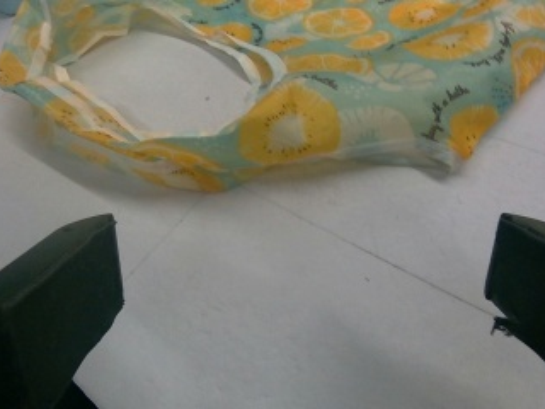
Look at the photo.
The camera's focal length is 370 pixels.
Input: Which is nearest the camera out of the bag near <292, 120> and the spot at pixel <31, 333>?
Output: The spot at pixel <31, 333>
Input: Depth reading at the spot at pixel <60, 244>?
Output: 73 mm
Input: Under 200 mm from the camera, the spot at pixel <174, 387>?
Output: Yep
